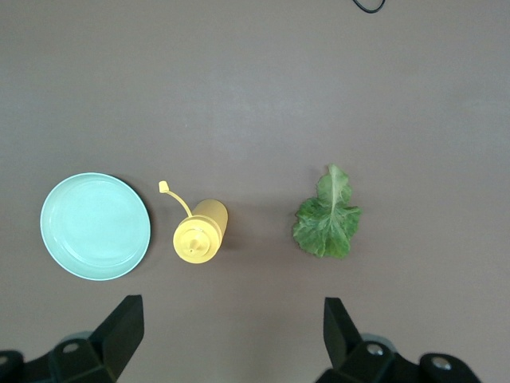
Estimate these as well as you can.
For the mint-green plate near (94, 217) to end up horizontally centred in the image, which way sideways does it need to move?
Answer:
Right
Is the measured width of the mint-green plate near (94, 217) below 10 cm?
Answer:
No
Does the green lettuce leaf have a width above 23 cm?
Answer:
No
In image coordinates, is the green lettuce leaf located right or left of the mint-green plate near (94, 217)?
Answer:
Right
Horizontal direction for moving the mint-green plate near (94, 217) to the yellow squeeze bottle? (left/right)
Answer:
Right
